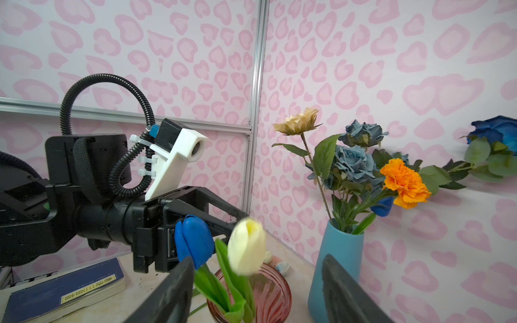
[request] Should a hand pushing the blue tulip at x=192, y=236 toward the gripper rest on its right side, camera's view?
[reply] No
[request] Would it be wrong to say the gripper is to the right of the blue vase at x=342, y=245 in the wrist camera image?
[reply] Yes
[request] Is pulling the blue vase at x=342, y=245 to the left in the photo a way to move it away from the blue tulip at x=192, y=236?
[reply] No
